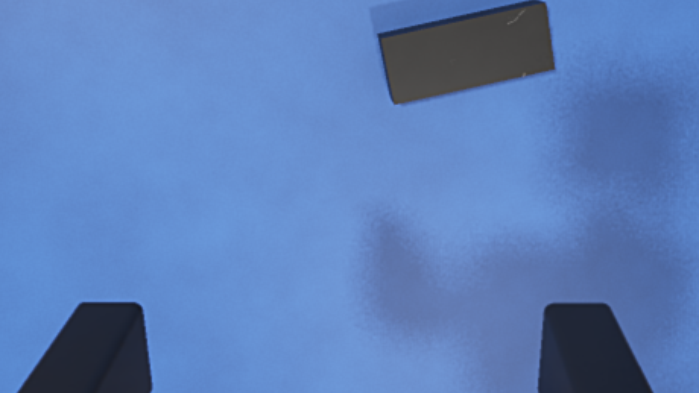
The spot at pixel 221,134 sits 311 mm from the camera.
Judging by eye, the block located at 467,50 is 293 mm from the camera.
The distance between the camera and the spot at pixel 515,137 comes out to 319 mm.
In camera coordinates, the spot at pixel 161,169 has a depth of 314 mm.
